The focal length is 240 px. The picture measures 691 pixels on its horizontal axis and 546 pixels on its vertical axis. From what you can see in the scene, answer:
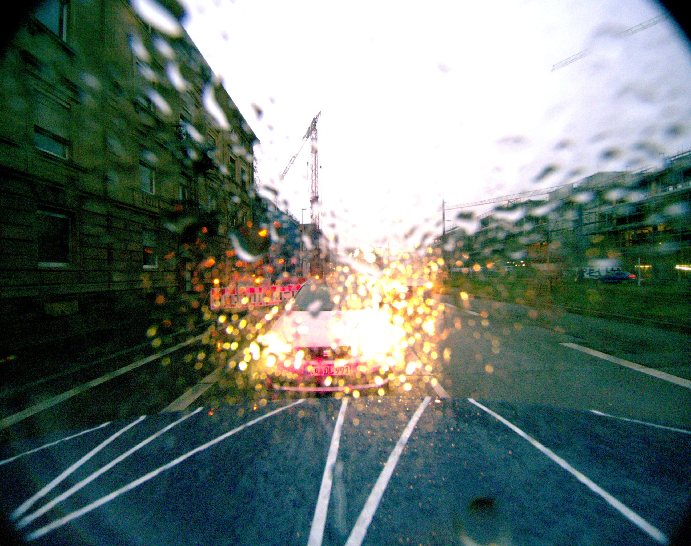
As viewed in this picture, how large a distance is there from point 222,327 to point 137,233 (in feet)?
18.9

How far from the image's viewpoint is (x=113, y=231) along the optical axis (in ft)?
31.8

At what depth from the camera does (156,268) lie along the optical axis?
12.1 m

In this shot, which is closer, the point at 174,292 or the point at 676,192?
the point at 174,292

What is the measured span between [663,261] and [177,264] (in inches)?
2456

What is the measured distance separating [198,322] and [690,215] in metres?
58.0

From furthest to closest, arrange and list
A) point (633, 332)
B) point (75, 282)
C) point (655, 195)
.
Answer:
point (655, 195) > point (75, 282) > point (633, 332)

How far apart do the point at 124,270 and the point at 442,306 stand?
44.6ft

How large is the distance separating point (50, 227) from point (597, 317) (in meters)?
17.1

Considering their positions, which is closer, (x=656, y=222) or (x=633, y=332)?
(x=633, y=332)

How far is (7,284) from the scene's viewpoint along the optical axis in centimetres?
673

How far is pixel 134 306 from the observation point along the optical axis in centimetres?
1044

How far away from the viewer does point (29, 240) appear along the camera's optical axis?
7175 mm

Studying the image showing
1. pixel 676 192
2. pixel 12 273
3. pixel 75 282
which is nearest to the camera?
pixel 12 273

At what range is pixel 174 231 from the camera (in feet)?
42.3

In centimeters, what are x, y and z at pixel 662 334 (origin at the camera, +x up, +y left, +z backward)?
(-134, -712, -548)

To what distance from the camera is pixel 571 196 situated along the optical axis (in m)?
48.7

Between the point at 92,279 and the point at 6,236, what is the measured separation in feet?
8.47

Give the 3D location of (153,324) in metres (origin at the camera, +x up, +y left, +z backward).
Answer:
(-1.66, 6.62, -8.30)

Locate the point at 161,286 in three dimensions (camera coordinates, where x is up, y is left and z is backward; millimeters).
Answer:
(-531, 9224, -12090)

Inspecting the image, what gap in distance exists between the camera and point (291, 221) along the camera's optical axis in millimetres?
33299

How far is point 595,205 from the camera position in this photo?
4559cm

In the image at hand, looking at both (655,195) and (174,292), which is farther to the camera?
(655,195)
